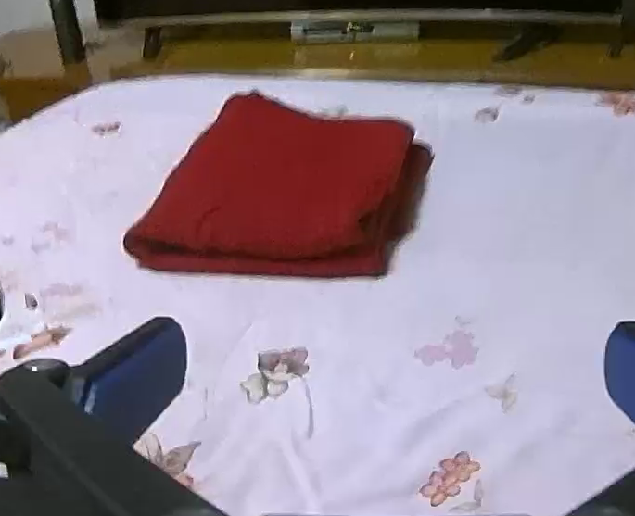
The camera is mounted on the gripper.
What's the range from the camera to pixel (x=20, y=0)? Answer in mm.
1940
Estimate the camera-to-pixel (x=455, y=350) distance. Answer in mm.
473
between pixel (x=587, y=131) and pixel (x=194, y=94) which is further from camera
pixel (x=194, y=94)
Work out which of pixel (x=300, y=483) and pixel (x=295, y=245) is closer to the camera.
pixel (x=300, y=483)
